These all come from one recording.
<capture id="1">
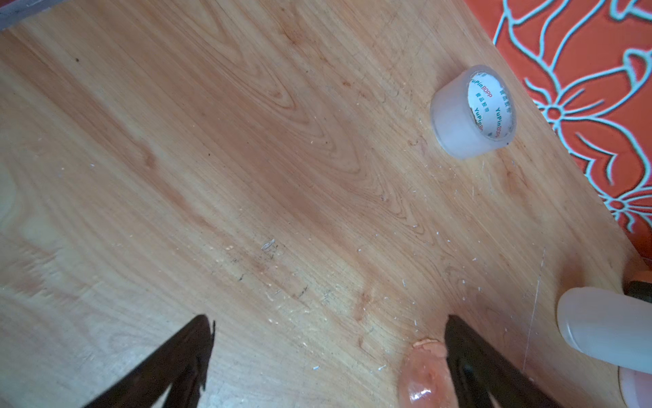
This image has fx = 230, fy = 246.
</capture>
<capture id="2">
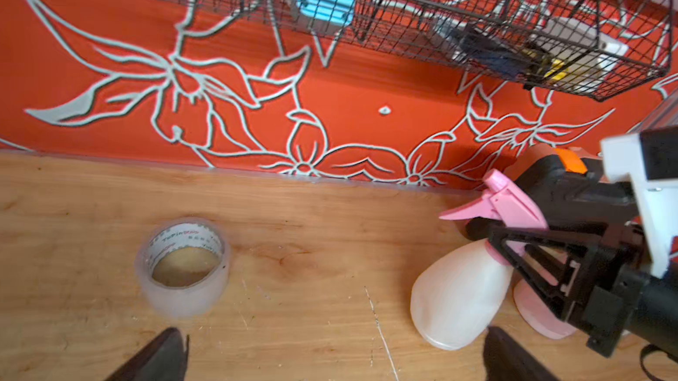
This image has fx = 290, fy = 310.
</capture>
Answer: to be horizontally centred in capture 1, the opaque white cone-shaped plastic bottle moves left.
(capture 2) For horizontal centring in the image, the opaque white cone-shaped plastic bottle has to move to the left.
